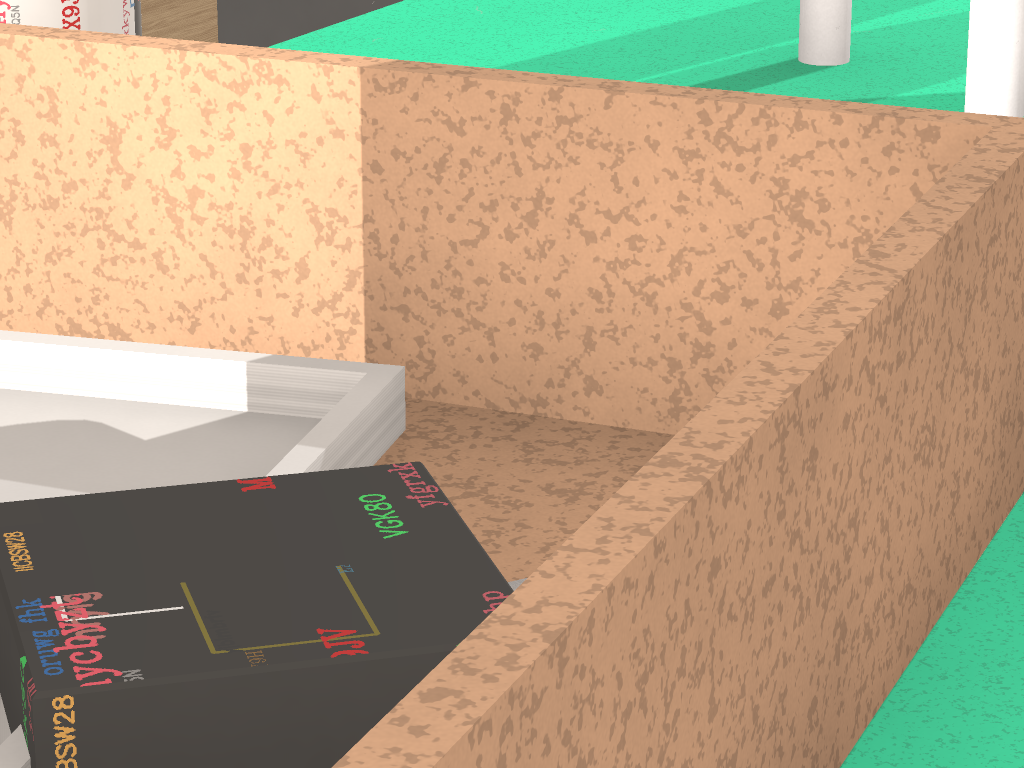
Input: For the point at (194, 30) and the point at (347, 488), how much farther from the camera is the first? Answer in inches.
Output: 153.1
Input: the point at (881, 93) vs the point at (386, 402), which is further away
Output: point at (881, 93)
Input: How far into the scene is the point at (465, 490), counting from the camera? Answer in inches.
Output: 22.5
Input: depth of the point at (619, 367)
Answer in inches.
Output: 23.7
Input: camera to the point at (728, 634) distance pls
Answer in inches.
Output: 15.5
Input: Determine the distance from the point at (386, 402) to the point at (347, 488). Answer in inches.
Output: 3.8
